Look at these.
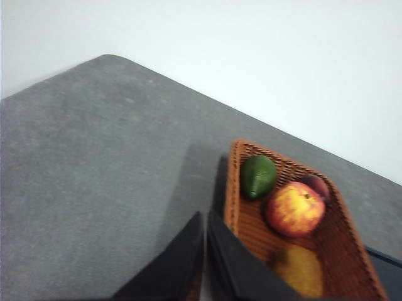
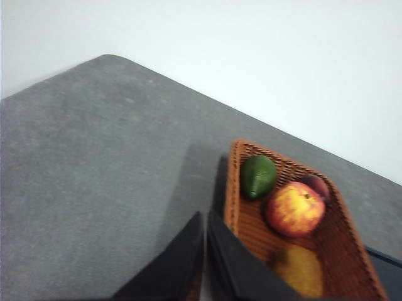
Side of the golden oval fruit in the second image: right.
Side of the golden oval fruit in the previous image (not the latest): right.
